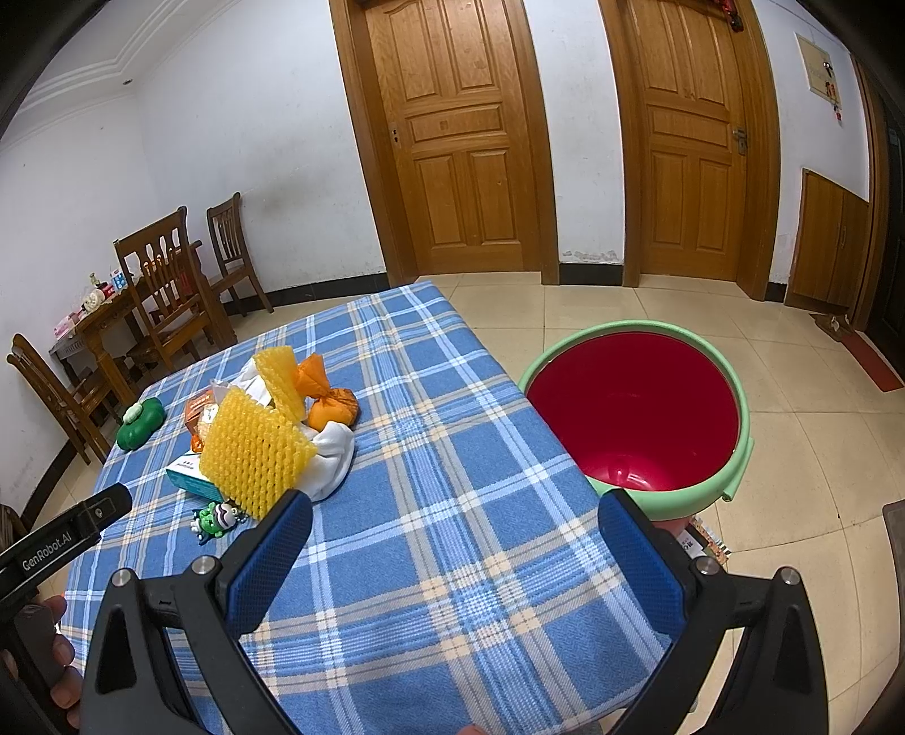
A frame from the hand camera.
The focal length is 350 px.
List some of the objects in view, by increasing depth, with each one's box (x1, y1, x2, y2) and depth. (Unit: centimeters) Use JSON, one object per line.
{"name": "yellow foam fruit net", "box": [199, 387, 317, 520], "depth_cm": 20.6}
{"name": "green cartoon figurine", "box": [190, 502, 248, 545], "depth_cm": 20.8}
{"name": "yellow foam fruit net", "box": [253, 345, 307, 423], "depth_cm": 22.4}
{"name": "teal and white box", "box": [166, 452, 224, 503], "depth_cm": 22.7}
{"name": "white cloth", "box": [295, 421, 355, 502], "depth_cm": 22.8}
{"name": "orange plastic bag", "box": [295, 353, 359, 431], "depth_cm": 27.2}
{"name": "green and red bucket", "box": [519, 320, 753, 528], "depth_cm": 41.6}
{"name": "wooden chair", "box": [207, 192, 274, 317], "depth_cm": 198.9}

